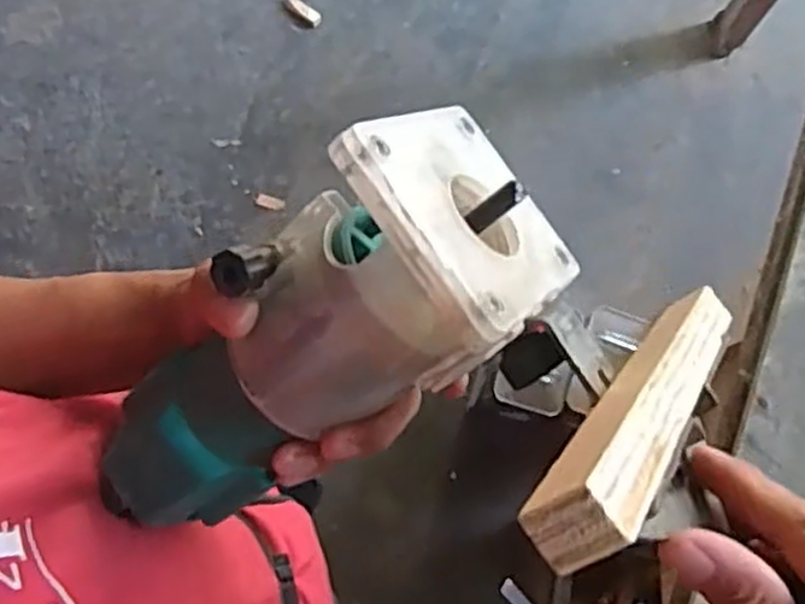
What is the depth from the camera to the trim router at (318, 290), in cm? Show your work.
Edges: (99, 483), (511, 173)
Physical span across the line of sight ≈ 20.6 cm
Apparent span = √((511 - 99)² + (483 - 173)²) = 516 px
Focal length ≈ 840 px
Distance from the camera = focal length × physical span / apparent span = 840 × 20.6 / 516 = 33.5 cm
